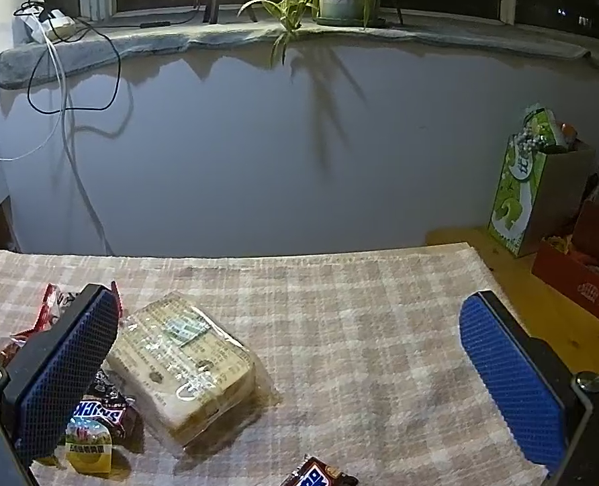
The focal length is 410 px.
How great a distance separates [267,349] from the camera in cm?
33.7

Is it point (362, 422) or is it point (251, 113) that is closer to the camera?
point (362, 422)

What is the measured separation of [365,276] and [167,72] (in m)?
0.537

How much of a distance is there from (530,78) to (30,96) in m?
1.063

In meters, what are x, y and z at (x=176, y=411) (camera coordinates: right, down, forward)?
(-0.079, 0.113, 0.248)

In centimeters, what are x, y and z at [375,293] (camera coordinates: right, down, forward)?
(7.3, 5.0, 39.5)

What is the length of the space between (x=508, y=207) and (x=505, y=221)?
3.6 centimetres

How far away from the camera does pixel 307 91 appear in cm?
73.5

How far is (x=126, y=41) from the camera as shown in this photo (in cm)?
63.9

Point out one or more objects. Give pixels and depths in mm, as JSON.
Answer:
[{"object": "windowsill", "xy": [350, 35], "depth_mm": 683}]

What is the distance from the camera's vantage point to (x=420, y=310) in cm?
37.4

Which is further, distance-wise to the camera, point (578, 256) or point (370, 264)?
point (578, 256)

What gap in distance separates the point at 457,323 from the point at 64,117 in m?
0.778

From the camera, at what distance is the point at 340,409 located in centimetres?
28.4

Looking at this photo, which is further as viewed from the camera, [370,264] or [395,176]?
[395,176]

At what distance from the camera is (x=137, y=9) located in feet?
4.125

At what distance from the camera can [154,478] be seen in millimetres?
231

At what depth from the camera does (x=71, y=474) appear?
219 mm
